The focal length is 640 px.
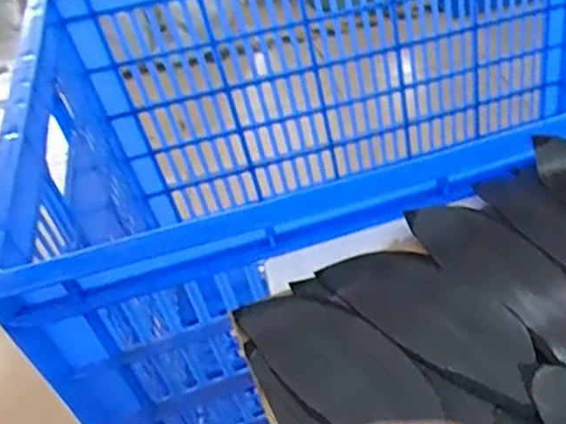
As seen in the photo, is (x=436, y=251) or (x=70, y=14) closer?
(x=436, y=251)

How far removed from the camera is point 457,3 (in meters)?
0.798

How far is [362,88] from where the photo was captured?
0.849 m

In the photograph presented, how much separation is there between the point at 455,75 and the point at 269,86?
0.263 meters

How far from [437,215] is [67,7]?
0.510 meters

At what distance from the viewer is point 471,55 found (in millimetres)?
854

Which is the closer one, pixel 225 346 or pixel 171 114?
pixel 225 346

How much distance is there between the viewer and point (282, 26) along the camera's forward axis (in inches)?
30.87

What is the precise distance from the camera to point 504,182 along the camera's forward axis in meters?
0.381

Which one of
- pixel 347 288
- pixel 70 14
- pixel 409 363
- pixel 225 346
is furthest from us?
pixel 70 14

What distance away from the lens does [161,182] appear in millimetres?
888

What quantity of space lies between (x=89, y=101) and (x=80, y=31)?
0.075 m

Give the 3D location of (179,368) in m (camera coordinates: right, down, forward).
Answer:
(-0.066, 0.106, 0.458)

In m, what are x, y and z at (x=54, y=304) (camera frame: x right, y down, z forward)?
(-0.123, 0.051, 0.392)

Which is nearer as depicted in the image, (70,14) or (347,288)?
(347,288)

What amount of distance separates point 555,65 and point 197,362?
2.304 feet

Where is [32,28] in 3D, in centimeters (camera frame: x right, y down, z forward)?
(-22.7, -17.4, 65.4)

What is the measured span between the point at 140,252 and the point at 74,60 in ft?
1.393

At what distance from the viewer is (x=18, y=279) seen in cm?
37.2

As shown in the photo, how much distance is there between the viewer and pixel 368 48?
817 mm

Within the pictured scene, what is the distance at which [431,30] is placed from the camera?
31.78 inches

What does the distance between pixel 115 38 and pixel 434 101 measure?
41.6 centimetres

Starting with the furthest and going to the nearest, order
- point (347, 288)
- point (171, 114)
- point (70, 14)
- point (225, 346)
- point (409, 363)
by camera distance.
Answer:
1. point (171, 114)
2. point (70, 14)
3. point (225, 346)
4. point (347, 288)
5. point (409, 363)
